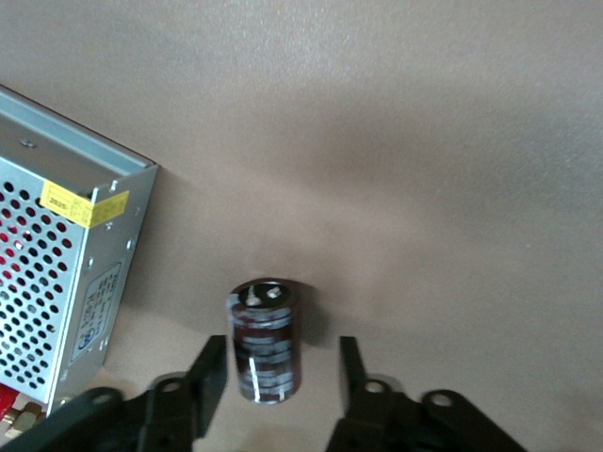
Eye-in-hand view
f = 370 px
the capacitor at column 266, row 341 camera depth: 5.6 inches
camera-to-spot at column 196, row 367 distance: 5.1 inches
the perforated metal power supply box at column 57, row 273 z distance from camera: 5.3 inches
depth reading for the spot at column 244, row 358: 5.8 inches
shallower of the spot at column 32, row 281 and the spot at column 104, row 432: The spot at column 104, row 432
distance camera to the spot at column 57, row 74: 5.8 inches
